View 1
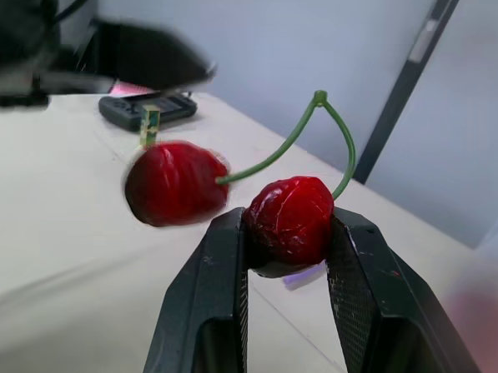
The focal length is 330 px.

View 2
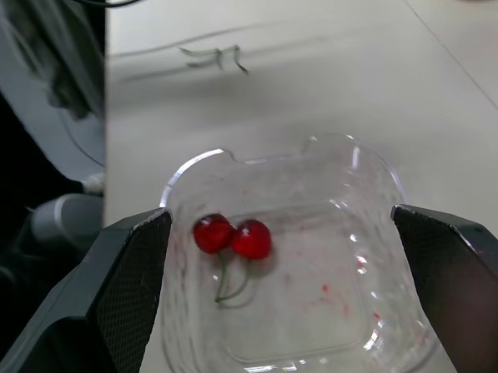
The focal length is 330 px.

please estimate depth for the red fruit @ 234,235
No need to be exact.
Approximately 25cm.
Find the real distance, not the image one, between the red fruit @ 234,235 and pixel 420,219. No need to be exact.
My estimate is 18cm.
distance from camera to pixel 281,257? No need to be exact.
Roughly 26cm.
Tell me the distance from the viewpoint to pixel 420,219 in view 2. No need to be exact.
Estimated at 9cm.
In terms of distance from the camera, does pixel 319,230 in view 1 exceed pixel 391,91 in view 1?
no
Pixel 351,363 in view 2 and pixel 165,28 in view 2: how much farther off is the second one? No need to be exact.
Pixel 165,28 in view 2 is 22cm farther back.
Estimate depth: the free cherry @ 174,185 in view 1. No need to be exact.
Somewhere near 9cm.
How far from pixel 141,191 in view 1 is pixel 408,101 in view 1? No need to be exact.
~75cm
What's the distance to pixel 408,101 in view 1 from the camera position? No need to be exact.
Its depth is about 71cm.
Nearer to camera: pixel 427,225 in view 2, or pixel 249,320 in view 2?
The closer one is pixel 427,225 in view 2.
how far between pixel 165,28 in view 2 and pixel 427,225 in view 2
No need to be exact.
Straight line: 44cm.
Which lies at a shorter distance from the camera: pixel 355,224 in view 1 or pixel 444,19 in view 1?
Pixel 355,224 in view 1 is nearer.
